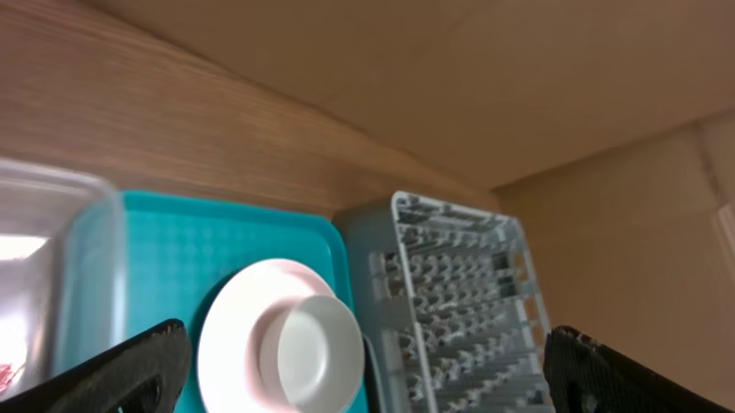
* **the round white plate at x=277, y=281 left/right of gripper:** left
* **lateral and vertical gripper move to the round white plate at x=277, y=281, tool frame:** left: 10.0 centimetres, down: 18.2 centimetres
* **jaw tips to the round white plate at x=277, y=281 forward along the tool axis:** 26.2 centimetres
